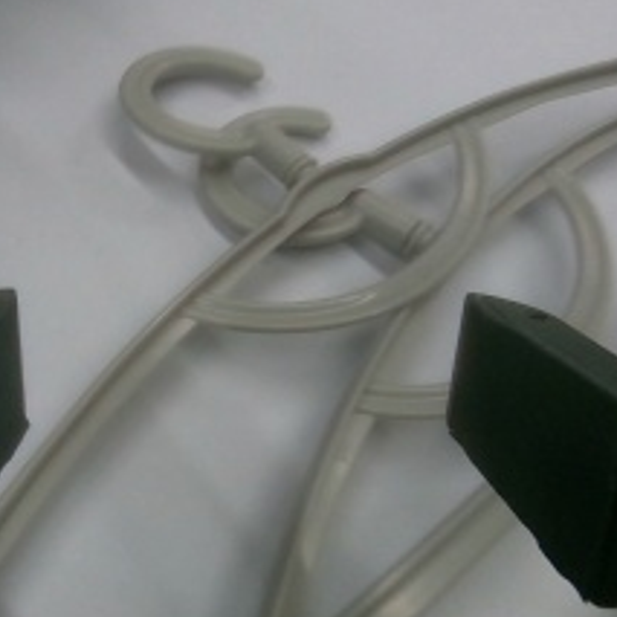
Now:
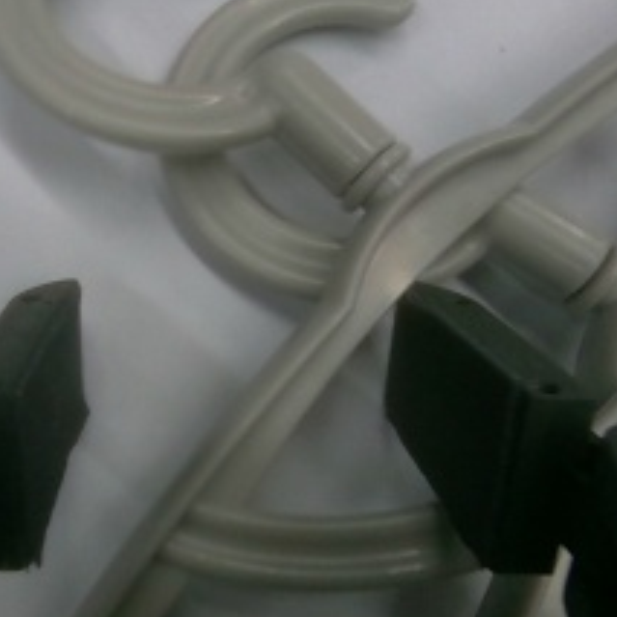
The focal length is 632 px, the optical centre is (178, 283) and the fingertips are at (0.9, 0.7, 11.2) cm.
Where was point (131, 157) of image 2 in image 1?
[185, 173]
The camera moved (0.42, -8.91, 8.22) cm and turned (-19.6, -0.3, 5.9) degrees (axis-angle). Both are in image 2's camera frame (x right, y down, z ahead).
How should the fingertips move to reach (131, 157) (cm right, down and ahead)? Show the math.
Same point in image 1: (185, 173)
Lens distortion: small
Without the rotation = (185, 173) rotated by (19.6, 0.3, -5.9) degrees = (164, -74)
Disparity in y = -74 - 157 = -231 px
Pixels from centre = -74 - 283 = -357 px
Depth = (focal length × move down - pixels from centre × move ahead) / disparity = (632 × (-8.91) - (-357) × 8.22) / (-231) = (-5631.12 - (-2934.54)) / (-231) = -2696.58 / (-231) = 11.7 cm
Right of the camera = (x - centre x) × depth / focal length = (131 - 178) × 11.7 / 632 = -0.9 cm
Down from the camera = (y - centre y) × depth / focal length = (157 - 283) × 11.7 / 632 = -2.3 cm
From the fingertips = (right, down, depth) - fingertips = (-0.9, -2.3, 11.7) - (0.9, 0.7, 11.2) = (-1.8, -3.0, 0.5) cm
Between the fingers? no
